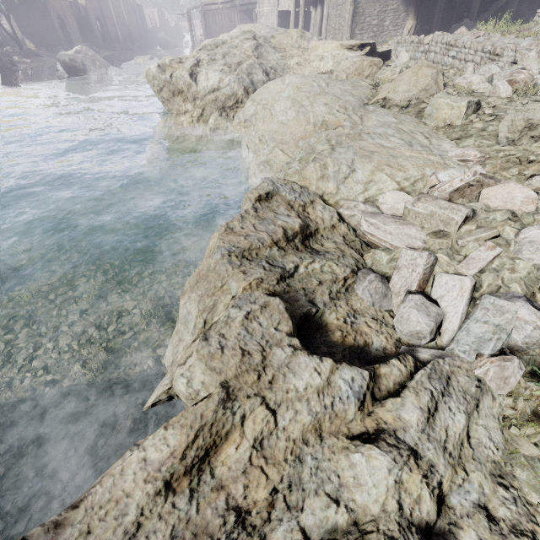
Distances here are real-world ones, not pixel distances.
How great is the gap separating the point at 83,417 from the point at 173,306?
186 centimetres

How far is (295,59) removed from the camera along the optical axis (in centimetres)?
1095

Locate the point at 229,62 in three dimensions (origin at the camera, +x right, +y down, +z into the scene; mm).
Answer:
(-1497, -7769, 10086)

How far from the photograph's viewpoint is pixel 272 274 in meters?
2.84

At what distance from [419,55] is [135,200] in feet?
36.8

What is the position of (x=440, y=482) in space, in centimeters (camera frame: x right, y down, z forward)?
(118, 147, 187)

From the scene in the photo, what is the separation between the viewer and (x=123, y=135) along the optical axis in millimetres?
14133

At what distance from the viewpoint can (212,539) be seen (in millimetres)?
1485

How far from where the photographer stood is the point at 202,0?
129 ft

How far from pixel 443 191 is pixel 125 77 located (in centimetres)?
3361

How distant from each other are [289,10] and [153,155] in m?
33.0

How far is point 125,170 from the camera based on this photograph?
426 inches

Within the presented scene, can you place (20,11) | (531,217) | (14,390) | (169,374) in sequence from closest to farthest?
(169,374) → (531,217) → (14,390) → (20,11)

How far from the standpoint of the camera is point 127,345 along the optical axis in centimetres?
406

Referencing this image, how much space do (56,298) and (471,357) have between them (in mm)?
6248

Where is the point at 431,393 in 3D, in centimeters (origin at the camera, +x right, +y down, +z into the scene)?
(128, 98, 213)

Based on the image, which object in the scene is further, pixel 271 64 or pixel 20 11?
pixel 20 11

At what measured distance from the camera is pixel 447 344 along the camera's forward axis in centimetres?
273

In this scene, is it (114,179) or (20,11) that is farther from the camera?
(20,11)

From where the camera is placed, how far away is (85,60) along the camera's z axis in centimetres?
2698

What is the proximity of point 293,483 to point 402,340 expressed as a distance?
5.89ft

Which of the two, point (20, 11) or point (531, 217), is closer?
point (531, 217)

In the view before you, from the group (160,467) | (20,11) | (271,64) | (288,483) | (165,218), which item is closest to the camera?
(160,467)
